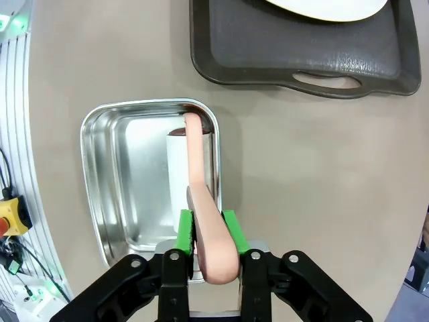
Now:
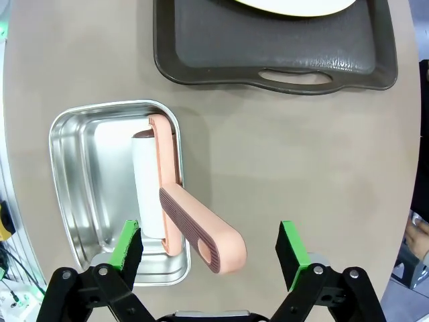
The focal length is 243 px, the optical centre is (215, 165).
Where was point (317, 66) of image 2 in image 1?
[346, 70]
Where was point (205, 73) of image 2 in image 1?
[241, 74]
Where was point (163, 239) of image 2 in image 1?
hidden
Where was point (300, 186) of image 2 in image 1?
[327, 188]
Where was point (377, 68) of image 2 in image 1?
[401, 74]
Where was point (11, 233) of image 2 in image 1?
[28, 228]
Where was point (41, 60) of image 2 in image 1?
[69, 54]
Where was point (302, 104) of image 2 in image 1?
[332, 107]
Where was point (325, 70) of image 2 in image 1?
[354, 75]
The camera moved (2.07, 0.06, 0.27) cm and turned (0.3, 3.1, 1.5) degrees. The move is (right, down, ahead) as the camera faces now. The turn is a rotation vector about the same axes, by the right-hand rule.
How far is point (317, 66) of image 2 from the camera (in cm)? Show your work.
Match in image 1: (346, 70)
Lens distortion: too large to triangulate
Depth by eye ≈ 24.7 cm
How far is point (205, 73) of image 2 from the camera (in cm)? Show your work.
Match in image 1: (241, 74)
Lens distortion: too large to triangulate
Depth by eye ≈ 22.9 cm
